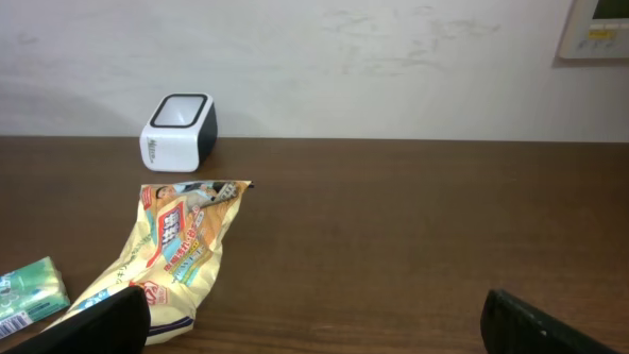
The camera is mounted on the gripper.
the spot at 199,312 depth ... 30.0 centimeters.
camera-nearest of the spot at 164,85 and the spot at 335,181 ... The spot at 335,181.
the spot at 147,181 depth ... 50.7 centimeters.
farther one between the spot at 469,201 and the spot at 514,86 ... The spot at 514,86.
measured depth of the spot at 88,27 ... 57.1 centimeters.
